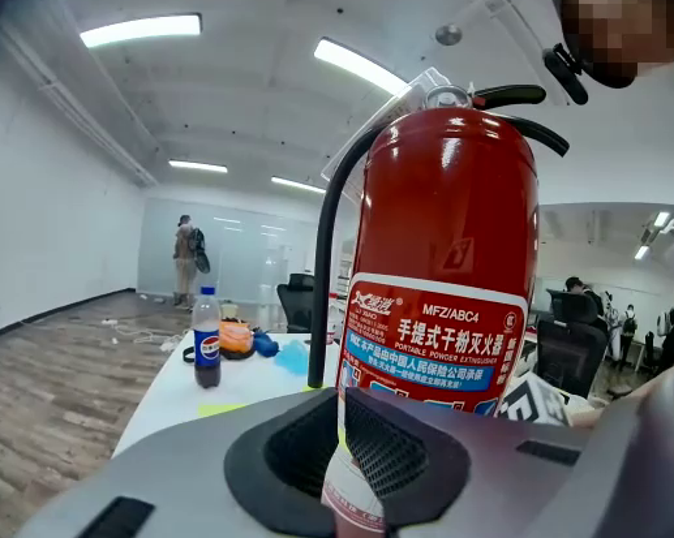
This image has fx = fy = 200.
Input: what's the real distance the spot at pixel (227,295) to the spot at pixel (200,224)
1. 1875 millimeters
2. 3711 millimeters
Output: 1. 1875 millimeters
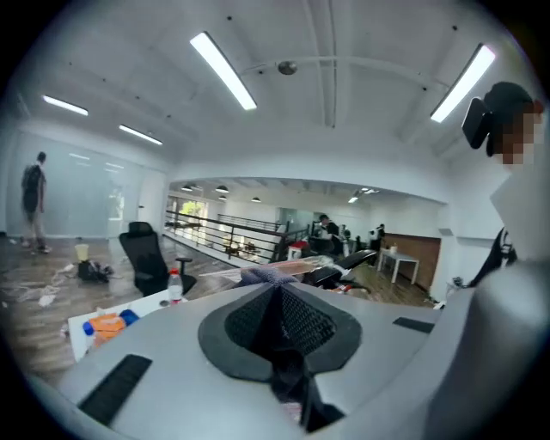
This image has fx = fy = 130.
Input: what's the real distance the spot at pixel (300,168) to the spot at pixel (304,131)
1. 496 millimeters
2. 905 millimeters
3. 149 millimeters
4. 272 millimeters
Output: 2. 905 millimeters
